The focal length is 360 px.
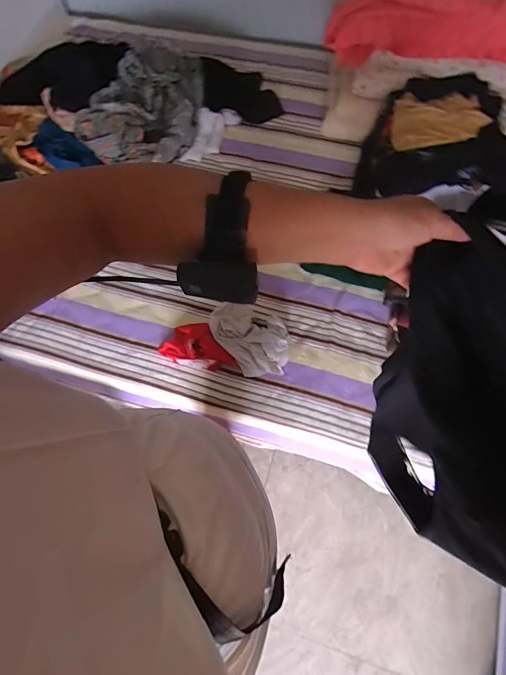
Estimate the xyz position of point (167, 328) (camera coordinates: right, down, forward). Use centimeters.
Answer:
(-23.9, -2.4, 102.2)

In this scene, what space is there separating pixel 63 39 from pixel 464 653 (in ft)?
8.439

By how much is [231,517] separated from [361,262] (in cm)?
25.8

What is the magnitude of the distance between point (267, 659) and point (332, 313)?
3.455 feet

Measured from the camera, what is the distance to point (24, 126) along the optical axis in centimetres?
117.7

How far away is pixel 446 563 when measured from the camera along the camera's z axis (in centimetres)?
115.8

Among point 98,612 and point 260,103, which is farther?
point 260,103

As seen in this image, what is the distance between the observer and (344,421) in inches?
36.62

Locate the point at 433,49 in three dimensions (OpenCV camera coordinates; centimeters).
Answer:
(48.6, -77.7, 98.5)

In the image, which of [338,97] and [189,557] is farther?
[338,97]

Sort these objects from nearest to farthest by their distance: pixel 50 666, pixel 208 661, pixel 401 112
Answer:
pixel 50 666 < pixel 208 661 < pixel 401 112

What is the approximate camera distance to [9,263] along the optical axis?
11.11 inches

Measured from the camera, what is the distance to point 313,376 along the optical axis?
0.963 meters

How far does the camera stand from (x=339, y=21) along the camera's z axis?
0.954m

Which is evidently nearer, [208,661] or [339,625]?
[208,661]

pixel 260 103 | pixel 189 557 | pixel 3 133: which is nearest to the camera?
pixel 189 557

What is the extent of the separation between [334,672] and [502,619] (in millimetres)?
518

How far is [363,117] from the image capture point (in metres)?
1.199

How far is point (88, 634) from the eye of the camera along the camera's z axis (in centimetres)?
18.5

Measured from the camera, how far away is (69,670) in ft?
0.561

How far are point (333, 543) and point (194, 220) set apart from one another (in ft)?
3.958

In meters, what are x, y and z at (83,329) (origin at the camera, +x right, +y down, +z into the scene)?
(-0.486, -0.023, 1.048)

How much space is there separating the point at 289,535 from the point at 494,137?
1333 mm
